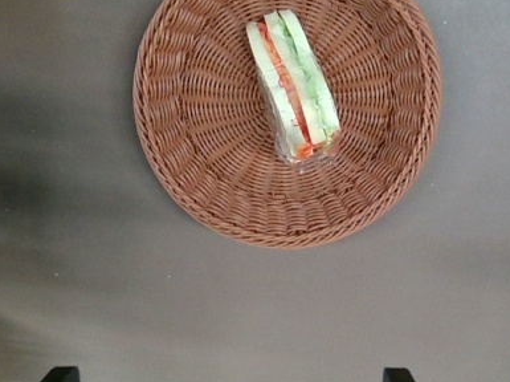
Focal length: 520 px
Query: Would a ruler show the plastic-wrapped sandwich at (292, 78) as wider than 10 cm?
[1] Yes
[2] No
Result: 2
Query: The plastic-wrapped sandwich at (292, 78) and the round reddish-brown wicker basket at (204, 125): which is further from the camera?
[1] the round reddish-brown wicker basket
[2] the plastic-wrapped sandwich
Result: 1
Query: How far is the round reddish-brown wicker basket at (204, 125) to the plastic-wrapped sandwich at (292, 78)?
[1] 12 cm
[2] 7 cm
Result: 1
